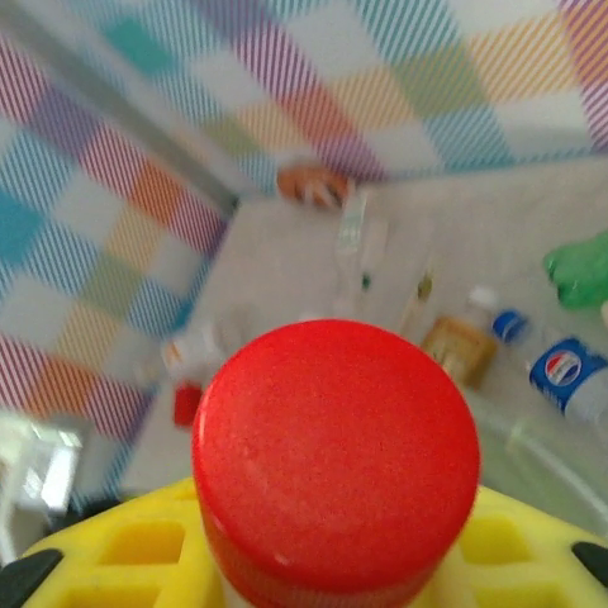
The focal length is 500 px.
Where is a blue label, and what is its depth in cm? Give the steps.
Position in the image: (566, 364)
Edge pixels: (543, 393), (587, 349)
Span in pixels = √((587 - 543)² + (393 - 349)²) = 62 px
Real span ≈ 4.9 cm
Distance from the camera = focal length · real span / span in pixels = 500 · 4.9 / 62 = 39.5 cm
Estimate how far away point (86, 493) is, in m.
0.77
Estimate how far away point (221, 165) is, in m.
0.85
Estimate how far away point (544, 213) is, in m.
0.54
